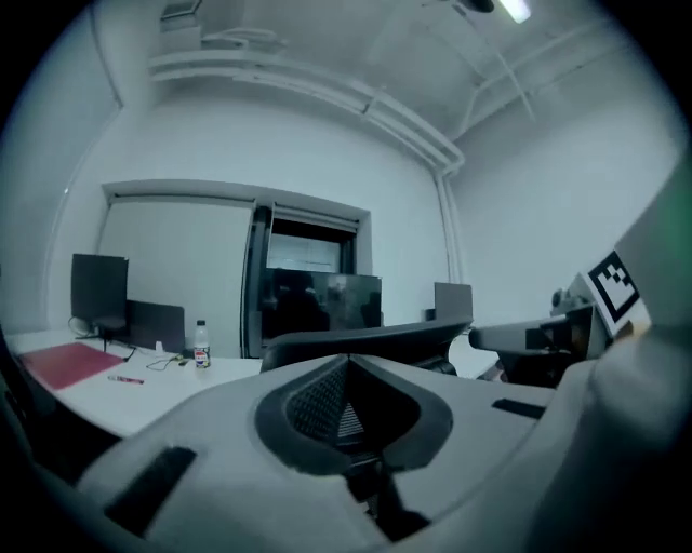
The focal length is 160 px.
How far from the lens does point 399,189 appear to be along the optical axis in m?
1.560

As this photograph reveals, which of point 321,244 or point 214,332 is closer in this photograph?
point 214,332

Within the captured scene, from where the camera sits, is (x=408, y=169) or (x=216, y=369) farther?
(x=408, y=169)

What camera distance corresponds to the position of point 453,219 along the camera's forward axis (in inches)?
74.83

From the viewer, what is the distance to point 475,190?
1720 mm

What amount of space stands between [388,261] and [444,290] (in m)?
0.547

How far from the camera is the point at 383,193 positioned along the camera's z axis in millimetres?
1437

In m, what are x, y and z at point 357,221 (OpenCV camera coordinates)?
(0.096, -0.501, 1.471)

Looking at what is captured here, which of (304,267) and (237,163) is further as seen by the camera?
(304,267)

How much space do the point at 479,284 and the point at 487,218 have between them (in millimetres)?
837

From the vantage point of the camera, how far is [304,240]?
1.495 metres

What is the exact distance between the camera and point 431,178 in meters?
1.953

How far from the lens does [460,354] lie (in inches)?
33.25

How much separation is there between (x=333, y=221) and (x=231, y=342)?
1.215m

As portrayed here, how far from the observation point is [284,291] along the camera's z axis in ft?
2.442

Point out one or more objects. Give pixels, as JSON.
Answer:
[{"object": "chair backrest", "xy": [367, 336]}]

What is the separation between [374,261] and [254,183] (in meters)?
1.048

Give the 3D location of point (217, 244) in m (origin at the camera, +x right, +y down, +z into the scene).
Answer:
(-0.879, -0.211, 0.930)
